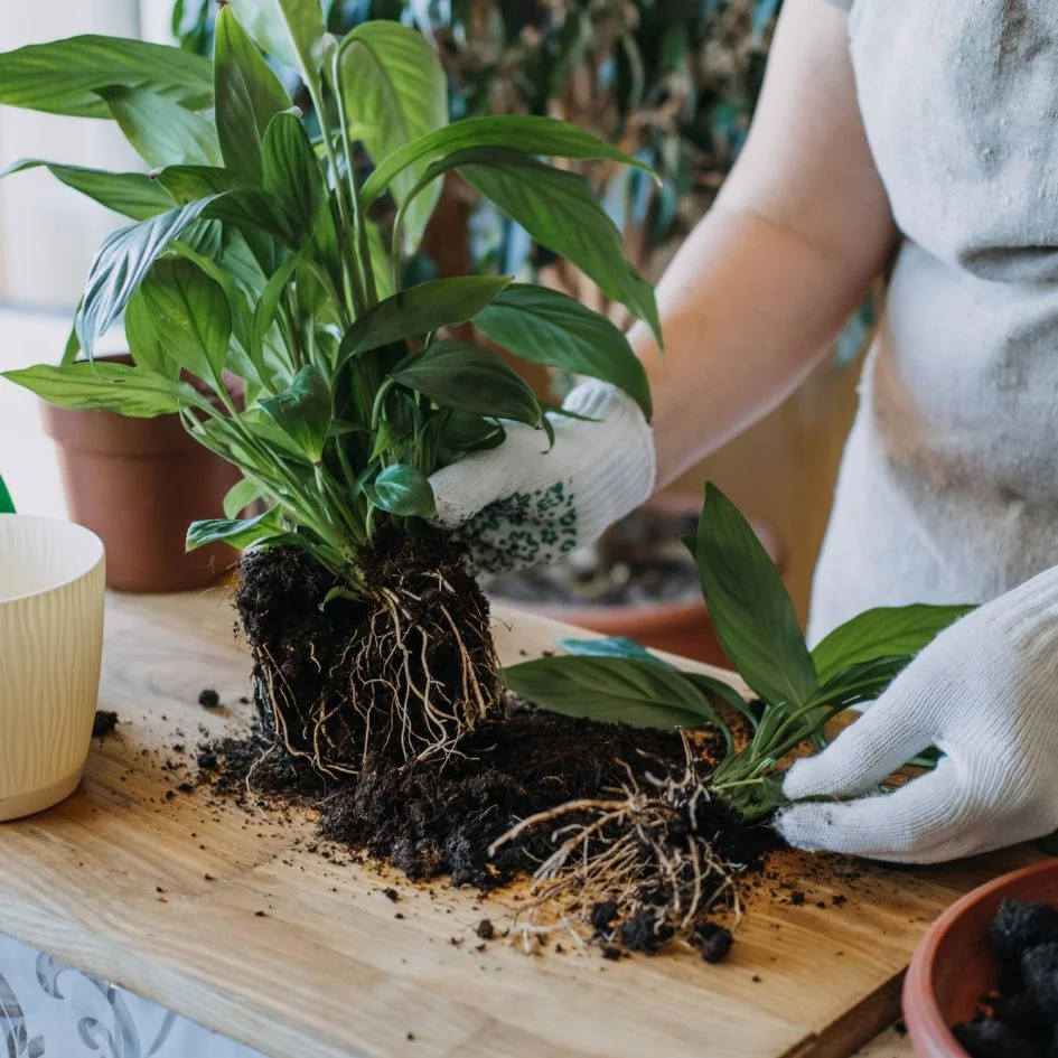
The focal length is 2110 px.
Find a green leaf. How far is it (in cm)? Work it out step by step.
Pixel: (496, 136)
Edge pixels: (380, 162), (648, 167)
Span in the image = sqrt((648 - 380)^2 + (167 - 162)^2) = 268 px
True span: about 12.8 cm
Depth = focal length * true span / span in the image = 2110 * 12.8 / 268 = 100.8 cm
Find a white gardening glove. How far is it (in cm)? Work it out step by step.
Pixel: (551, 483)
Edge pixels: (459, 534), (649, 429)
Span in the image = sqrt((649 - 459)^2 + (534 - 429)^2) = 217 px
True span: about 11.6 cm
Depth = focal length * true span / span in the image = 2110 * 11.6 / 217 = 112.8 cm
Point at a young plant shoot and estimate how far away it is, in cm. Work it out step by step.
Pixel: (705, 794)
Edge pixels: (568, 918), (793, 609)
Span in the image = sqrt((793 - 568)^2 + (918 - 609)^2) = 382 px
True span: about 18.7 cm
Depth = focal length * true span / span in the image = 2110 * 18.7 / 382 = 103.3 cm
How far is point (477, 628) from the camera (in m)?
1.042
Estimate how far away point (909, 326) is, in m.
1.194
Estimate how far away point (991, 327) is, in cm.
112.6
